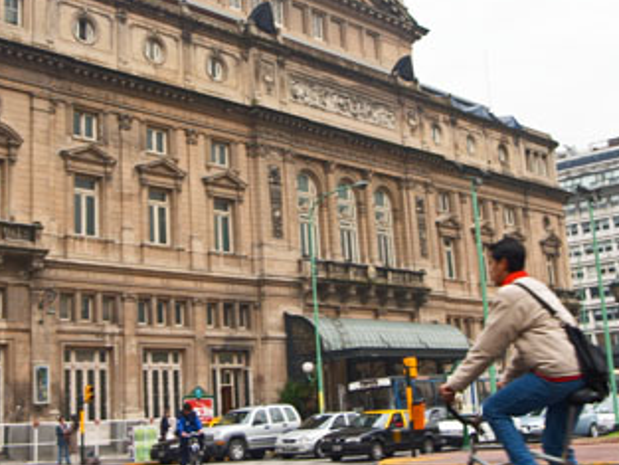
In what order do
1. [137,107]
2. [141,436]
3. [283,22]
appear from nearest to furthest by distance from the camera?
[141,436] < [137,107] < [283,22]

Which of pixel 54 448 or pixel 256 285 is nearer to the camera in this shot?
pixel 54 448

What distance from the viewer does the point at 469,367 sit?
720 centimetres

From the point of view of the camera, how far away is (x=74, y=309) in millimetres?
38603

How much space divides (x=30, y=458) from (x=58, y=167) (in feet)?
36.5

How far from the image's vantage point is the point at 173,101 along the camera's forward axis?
44.0 m

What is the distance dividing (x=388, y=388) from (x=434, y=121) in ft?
70.3

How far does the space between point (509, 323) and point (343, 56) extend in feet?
162

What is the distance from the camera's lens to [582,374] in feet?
22.3

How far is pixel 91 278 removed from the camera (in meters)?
39.2

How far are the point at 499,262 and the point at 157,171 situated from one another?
119 feet

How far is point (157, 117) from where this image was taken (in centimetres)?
4333

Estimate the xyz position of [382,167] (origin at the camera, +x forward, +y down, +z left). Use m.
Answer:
(55.13, -3.57, -3.97)

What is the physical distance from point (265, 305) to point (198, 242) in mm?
4454

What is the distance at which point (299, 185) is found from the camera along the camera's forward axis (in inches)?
1981

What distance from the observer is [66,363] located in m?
38.2

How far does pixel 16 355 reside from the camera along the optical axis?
36.2m

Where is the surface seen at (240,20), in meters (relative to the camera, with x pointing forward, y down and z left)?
(49.08, -10.42, 3.40)

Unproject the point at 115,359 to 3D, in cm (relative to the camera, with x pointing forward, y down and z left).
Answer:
(3946, 495, 759)

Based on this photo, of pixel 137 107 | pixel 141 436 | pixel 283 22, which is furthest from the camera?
pixel 283 22

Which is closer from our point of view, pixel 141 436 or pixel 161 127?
pixel 141 436

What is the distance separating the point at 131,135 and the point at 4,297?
30.8ft

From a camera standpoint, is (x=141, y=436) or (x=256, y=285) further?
(x=256, y=285)
